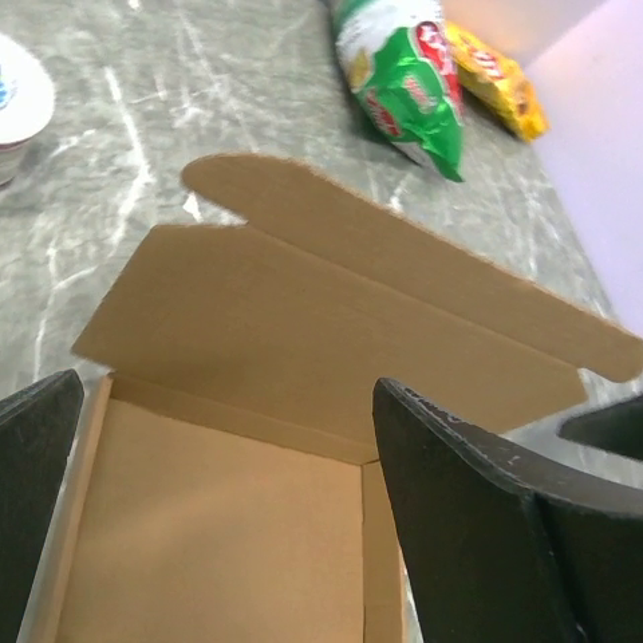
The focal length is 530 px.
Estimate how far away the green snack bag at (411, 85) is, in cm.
48.2
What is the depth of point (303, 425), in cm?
31.5
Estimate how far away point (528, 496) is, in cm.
6.9
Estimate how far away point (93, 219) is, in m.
0.34
